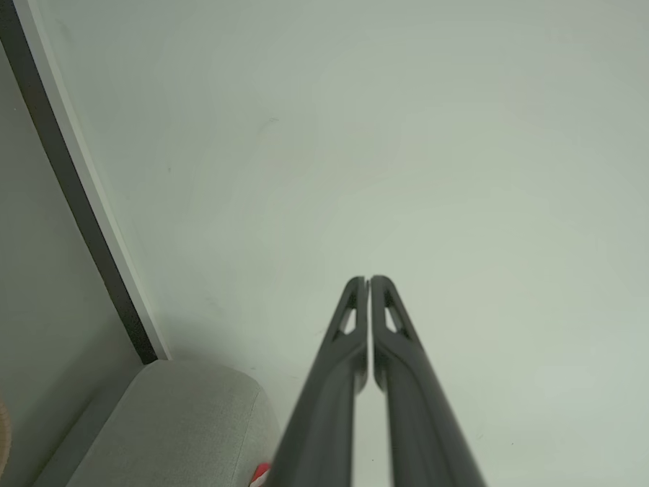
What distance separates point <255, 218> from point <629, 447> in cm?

roughly 119.0 centimetres

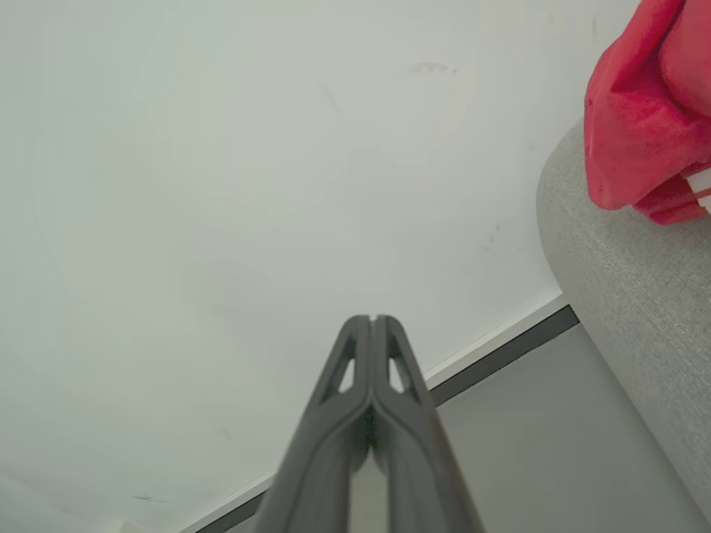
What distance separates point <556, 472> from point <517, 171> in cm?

roughly 39.8 centimetres

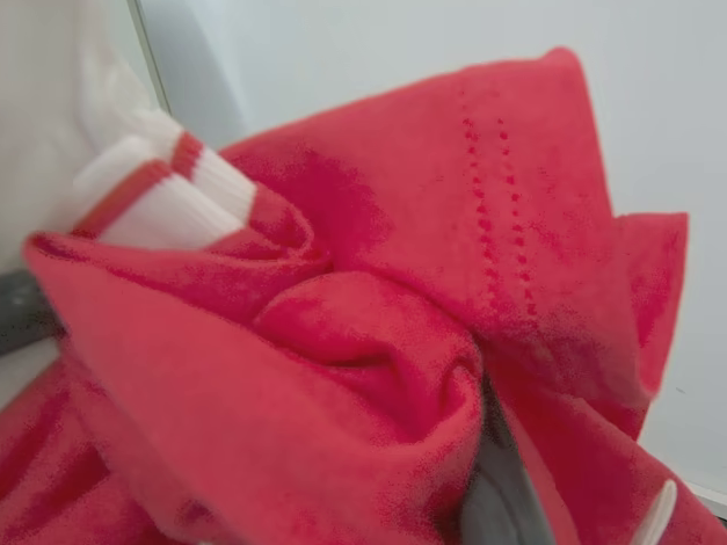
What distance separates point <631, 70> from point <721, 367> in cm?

roughly 31.5 centimetres

